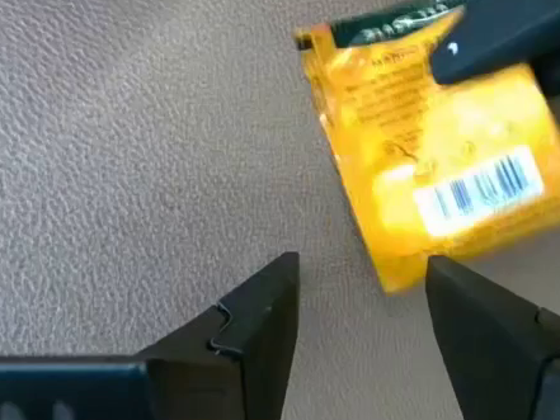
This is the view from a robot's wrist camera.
Question: What's the distance between the gripper's fingertips and the yellow sachet at x=452, y=180?
Answer: 3.3 cm

